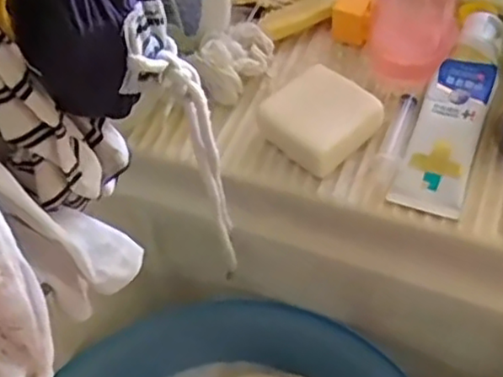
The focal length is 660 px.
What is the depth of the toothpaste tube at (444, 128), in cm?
45.4
